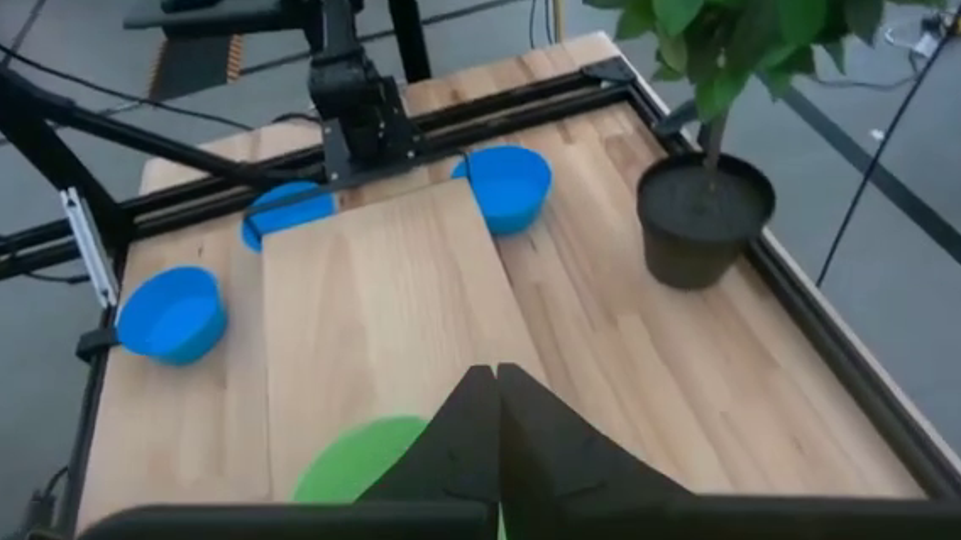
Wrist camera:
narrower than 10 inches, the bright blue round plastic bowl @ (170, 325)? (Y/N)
Y
